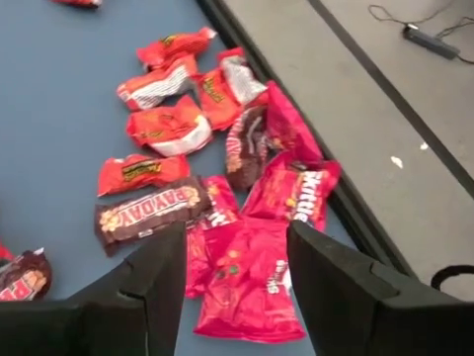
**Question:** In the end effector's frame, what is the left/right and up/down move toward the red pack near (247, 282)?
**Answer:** Right: 17 mm, down: 91 mm

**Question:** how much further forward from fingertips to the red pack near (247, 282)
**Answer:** 90 mm

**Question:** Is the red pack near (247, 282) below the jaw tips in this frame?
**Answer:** Yes

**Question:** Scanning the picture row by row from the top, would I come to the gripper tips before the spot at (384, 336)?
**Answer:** Yes

